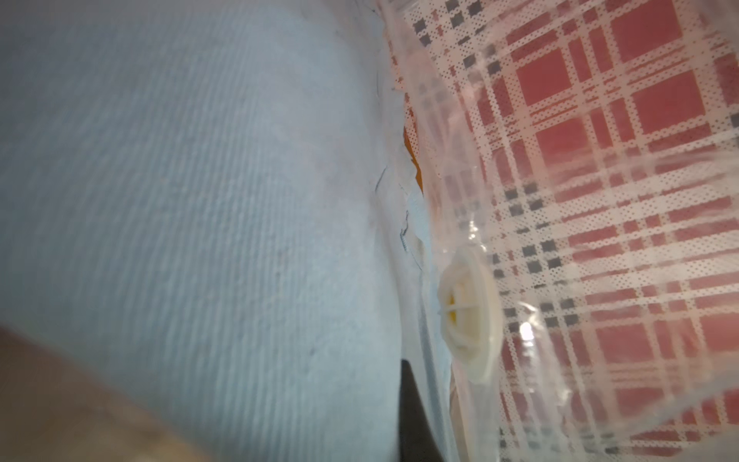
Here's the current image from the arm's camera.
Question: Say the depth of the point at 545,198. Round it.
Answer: 49 cm

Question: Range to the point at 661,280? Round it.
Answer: 44 cm

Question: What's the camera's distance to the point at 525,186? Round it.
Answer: 50 cm

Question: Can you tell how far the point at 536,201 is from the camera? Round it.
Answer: 50 cm

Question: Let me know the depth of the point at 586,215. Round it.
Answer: 47 cm

